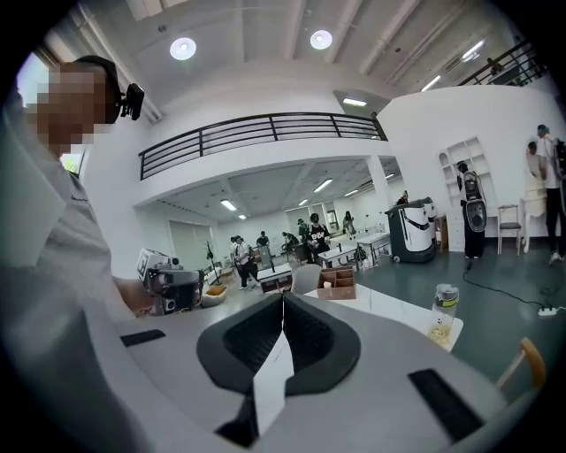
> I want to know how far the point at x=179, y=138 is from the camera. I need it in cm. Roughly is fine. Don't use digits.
two hundred ten centimetres
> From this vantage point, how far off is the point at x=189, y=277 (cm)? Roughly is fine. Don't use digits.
twenty-one centimetres
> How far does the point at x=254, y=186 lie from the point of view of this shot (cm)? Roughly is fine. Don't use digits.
three hundred sixty-three centimetres
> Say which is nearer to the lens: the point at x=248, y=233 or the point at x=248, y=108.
the point at x=248, y=108
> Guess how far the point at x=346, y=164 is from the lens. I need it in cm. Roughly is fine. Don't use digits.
three hundred forty-six centimetres
